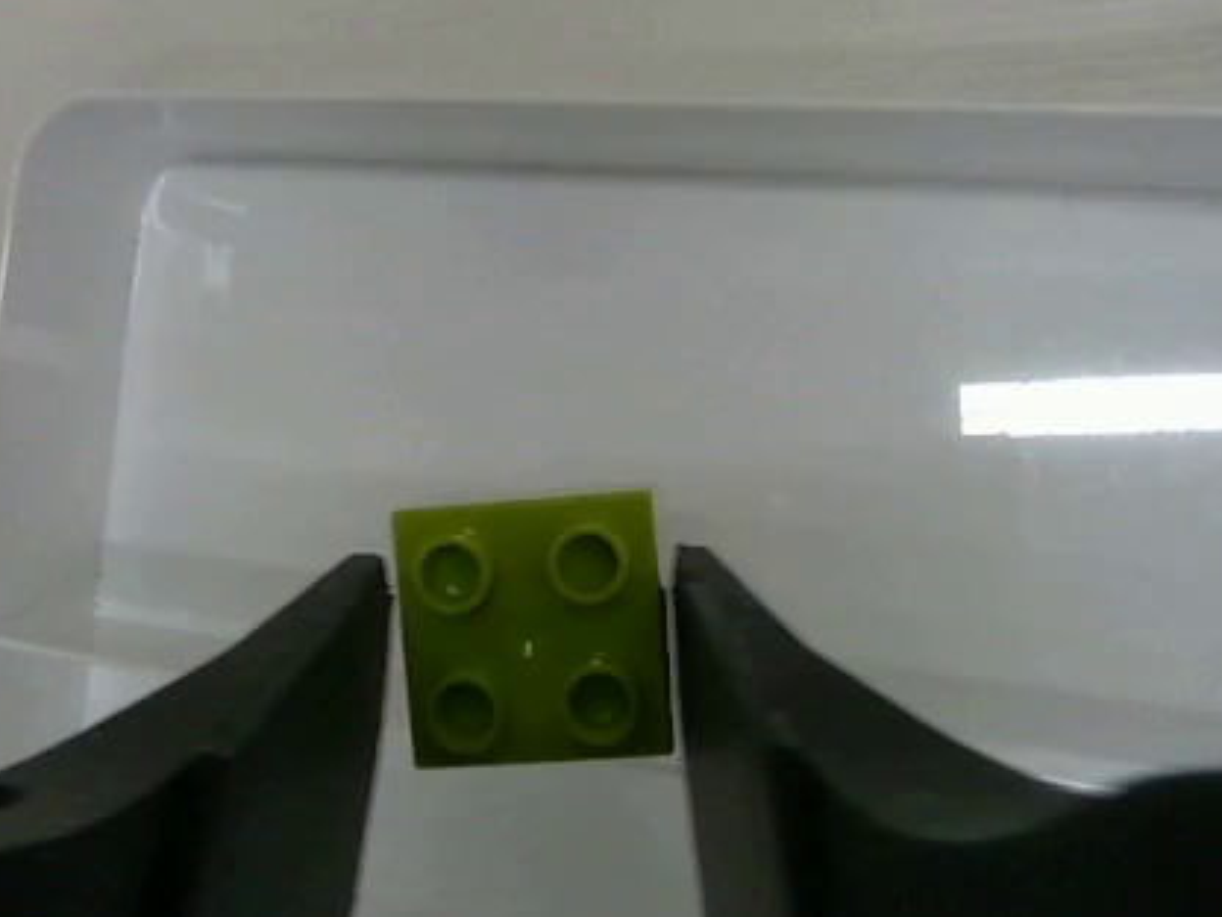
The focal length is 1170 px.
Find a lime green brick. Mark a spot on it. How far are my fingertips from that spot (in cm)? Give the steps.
Where the fingertips would meet: pixel (528, 576), depth ≈ 14.9 cm
Lime green brick: pixel (539, 627), depth ≈ 13.9 cm
Forward = object depth − fingertip depth = 13.9 − 14.9 = -1.0 cm
Right of the fingertips ≈ 0.2 cm
Down from the fingertips ≈ 0.5 cm
Distance = √(forward² + right² + down²) = √((-1.0)² + 0.2² + 0.5²) = 1.1 cm
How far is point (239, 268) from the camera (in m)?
0.24
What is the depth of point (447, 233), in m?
0.22
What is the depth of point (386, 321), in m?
0.23
